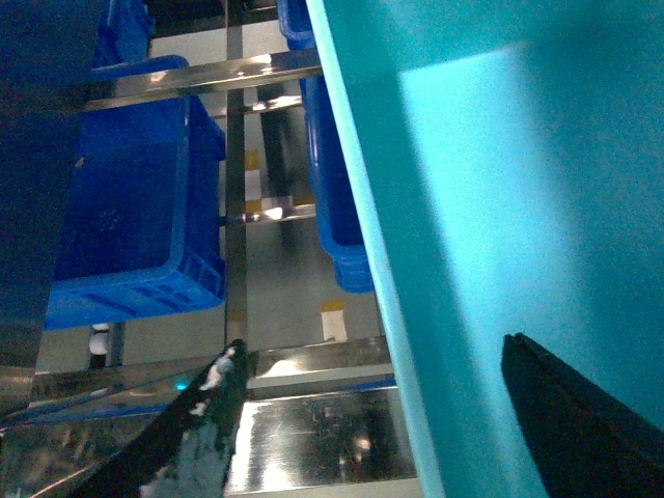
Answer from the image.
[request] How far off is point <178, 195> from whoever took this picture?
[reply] 49.3 centimeters
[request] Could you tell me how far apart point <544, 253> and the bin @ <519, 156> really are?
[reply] 4.7 centimeters
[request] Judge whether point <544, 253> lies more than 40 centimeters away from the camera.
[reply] no
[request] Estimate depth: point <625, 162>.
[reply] 18.9 centimeters
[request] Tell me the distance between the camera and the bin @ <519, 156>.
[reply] 19.5 centimeters
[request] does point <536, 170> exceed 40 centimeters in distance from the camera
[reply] no
